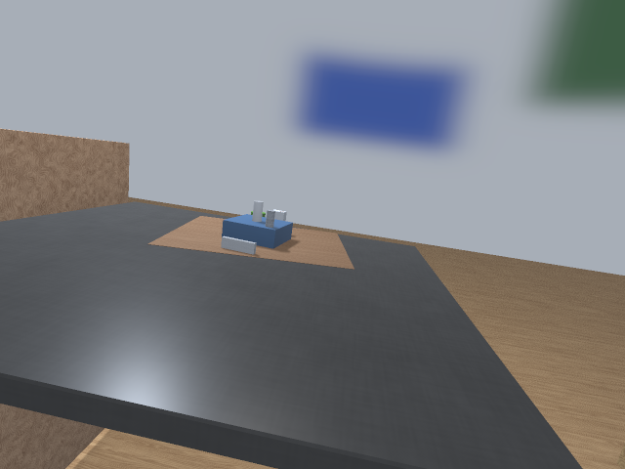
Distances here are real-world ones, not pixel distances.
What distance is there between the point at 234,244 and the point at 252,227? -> 3.0 inches
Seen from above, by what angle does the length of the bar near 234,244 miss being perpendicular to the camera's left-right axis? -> 76°
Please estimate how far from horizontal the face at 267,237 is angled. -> 90°
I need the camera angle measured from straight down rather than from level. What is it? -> 78°
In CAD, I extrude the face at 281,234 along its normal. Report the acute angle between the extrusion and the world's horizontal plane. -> 1°
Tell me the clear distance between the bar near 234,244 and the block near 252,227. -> 2.4 inches
